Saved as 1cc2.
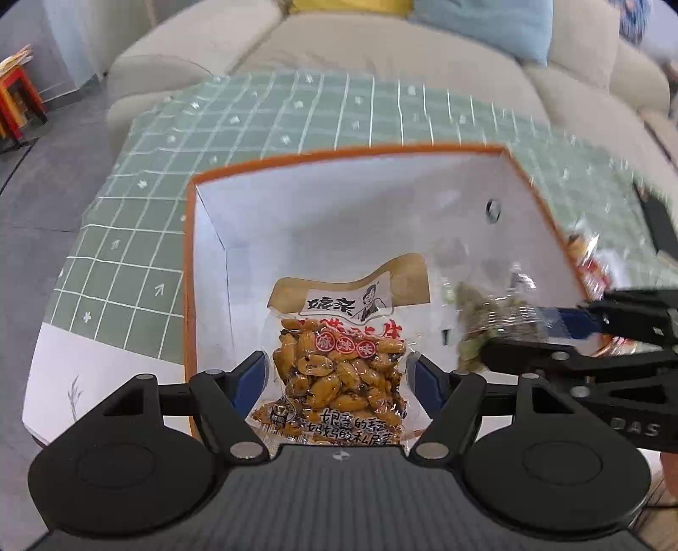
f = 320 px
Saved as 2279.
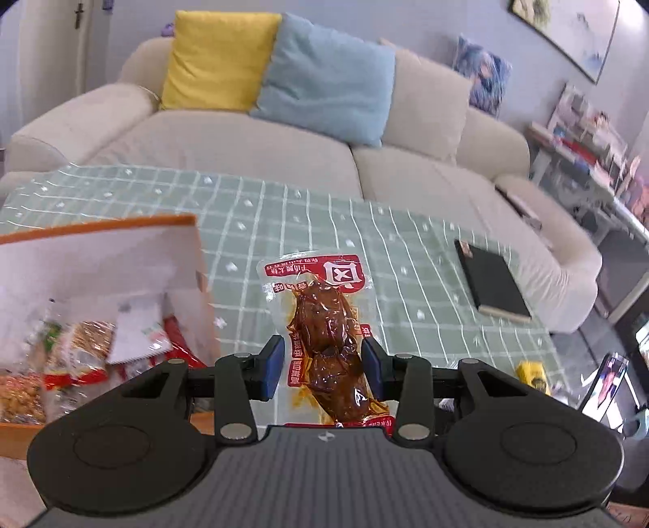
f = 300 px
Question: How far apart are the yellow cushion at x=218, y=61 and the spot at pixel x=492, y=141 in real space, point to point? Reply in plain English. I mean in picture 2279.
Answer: Around 119.1 centimeters, point to point.

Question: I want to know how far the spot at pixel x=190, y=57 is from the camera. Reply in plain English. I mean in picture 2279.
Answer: Maybe 77.4 centimeters.

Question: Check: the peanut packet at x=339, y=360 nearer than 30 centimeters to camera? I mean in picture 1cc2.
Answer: Yep.

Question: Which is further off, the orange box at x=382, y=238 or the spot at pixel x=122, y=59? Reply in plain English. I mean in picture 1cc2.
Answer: Probably the spot at pixel x=122, y=59.

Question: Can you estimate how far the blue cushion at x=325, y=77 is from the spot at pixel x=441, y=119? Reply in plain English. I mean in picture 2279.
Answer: approx 47.8 centimeters

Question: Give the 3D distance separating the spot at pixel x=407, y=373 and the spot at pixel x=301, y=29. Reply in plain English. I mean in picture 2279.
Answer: About 107.0 centimeters.

